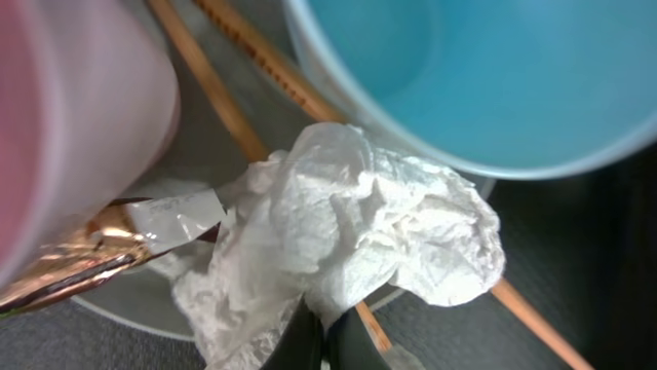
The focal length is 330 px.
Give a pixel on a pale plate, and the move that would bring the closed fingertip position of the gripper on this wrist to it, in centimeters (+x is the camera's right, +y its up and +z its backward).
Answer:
[122,307], offset (-8.5, -1.7, -4.2)

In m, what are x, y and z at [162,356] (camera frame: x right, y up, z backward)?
(-0.073, -0.075, -0.145)

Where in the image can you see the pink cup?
(72, 113)

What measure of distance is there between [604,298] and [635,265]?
23 mm

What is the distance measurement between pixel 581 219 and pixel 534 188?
0.033 meters

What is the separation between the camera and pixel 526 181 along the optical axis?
6.22 inches

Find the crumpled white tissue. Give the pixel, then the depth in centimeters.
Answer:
(349, 226), 9.0 centimeters

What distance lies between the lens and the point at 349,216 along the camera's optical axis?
0.091m

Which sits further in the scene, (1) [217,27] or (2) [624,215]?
(2) [624,215]

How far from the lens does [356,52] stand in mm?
133

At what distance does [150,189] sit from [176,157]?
16 mm

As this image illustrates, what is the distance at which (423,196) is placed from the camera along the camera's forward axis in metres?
0.100

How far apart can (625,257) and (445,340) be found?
0.105m

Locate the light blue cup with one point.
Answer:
(482, 71)

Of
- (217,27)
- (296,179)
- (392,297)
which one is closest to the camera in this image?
(296,179)

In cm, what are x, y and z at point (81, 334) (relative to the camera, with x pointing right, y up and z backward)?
(-10.4, -6.2, -13.9)

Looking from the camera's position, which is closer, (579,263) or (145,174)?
(145,174)

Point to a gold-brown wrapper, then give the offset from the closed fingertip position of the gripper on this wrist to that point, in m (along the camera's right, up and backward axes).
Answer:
[72, 256], offset (-0.069, 0.015, 0.006)

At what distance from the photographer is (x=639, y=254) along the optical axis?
0.170m

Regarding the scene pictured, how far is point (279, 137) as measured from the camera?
13.3cm

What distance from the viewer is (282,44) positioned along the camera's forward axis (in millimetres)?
127

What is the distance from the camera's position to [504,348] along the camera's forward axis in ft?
0.572
